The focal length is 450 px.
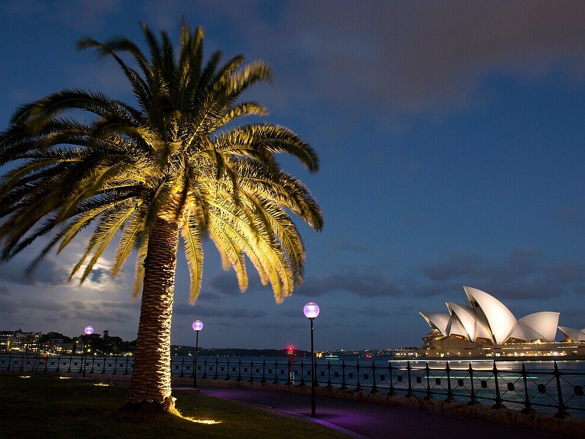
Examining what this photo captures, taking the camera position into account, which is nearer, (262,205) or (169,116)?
(169,116)

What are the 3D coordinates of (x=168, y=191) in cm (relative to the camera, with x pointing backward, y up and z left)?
(-1096, 69, 305)

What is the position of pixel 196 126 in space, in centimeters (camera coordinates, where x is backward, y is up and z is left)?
(-1073, 224, 231)

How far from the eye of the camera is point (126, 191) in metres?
13.0

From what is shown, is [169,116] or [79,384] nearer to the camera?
[169,116]

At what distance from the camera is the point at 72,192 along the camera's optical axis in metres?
9.93

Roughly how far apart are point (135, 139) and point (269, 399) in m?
11.7

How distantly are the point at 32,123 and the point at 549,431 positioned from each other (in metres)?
13.8

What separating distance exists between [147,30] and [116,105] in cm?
195

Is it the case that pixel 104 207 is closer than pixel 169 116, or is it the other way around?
pixel 169 116

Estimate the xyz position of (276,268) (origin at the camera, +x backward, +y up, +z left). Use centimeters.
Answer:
(-1402, -152, 49)

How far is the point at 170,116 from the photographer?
951 centimetres

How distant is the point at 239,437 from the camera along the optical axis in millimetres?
8309

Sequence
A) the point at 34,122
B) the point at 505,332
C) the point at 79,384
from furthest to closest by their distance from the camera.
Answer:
the point at 505,332
the point at 79,384
the point at 34,122

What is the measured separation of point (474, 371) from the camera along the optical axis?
16.0m

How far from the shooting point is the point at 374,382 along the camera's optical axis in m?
17.9

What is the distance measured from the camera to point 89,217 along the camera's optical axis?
13.3 m

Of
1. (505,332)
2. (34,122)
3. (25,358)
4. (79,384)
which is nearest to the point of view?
(34,122)

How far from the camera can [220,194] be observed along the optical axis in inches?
480

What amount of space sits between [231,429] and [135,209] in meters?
7.36

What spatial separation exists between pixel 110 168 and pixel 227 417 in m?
6.44

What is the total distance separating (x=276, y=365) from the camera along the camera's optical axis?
2353cm

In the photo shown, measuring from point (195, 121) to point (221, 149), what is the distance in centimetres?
94
